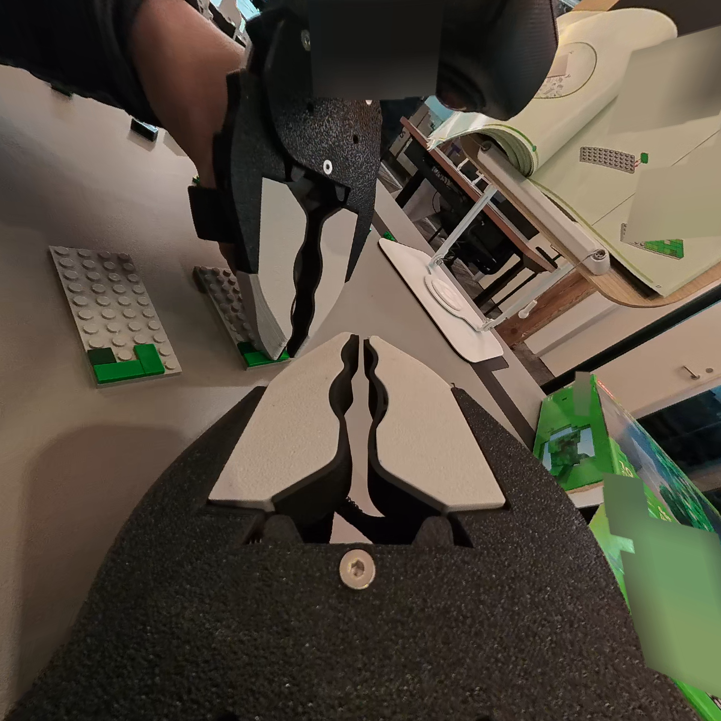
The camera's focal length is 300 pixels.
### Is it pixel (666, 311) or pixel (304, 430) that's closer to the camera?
Pixel (304, 430).

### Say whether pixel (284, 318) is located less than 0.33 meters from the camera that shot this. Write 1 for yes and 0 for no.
1

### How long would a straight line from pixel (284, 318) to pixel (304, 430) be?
0.10 meters.

